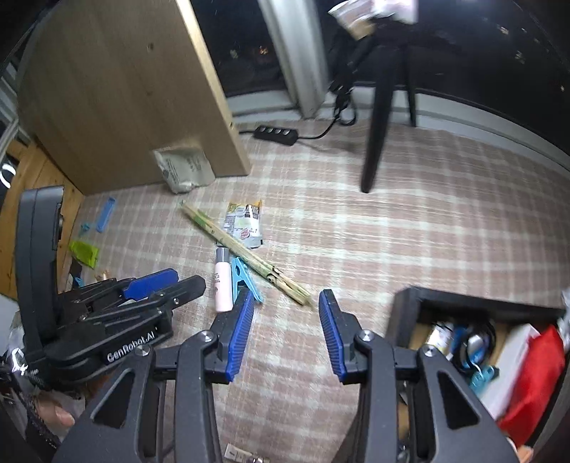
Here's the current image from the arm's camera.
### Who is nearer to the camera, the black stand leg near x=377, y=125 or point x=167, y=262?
black stand leg near x=377, y=125

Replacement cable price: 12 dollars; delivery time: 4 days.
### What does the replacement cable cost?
12 dollars.

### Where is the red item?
It is in the black-rimmed box on the right.

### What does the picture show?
A robot gripper with blue-lined fingers is over a checked cloth surface with various small items, a black-rimmed box and another robot arm around it.

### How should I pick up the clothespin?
Grip it gently from its sides, taking care not to knock the white tube beside it.

